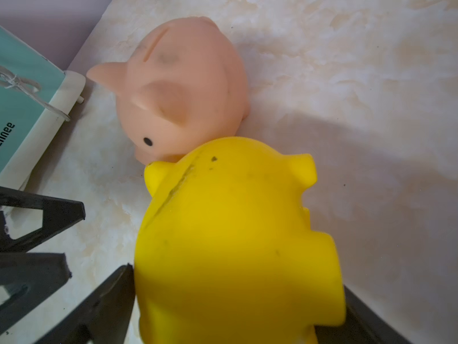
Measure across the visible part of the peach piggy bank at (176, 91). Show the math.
True size ≈ 10.9 cm
Edge pixels: (121, 125), (238, 55)
Apparent size = sqrt((238 - 121)^2 + (125 - 55)^2) = 136 px
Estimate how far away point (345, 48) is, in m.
0.191
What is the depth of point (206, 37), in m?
0.143
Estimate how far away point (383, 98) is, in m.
0.164
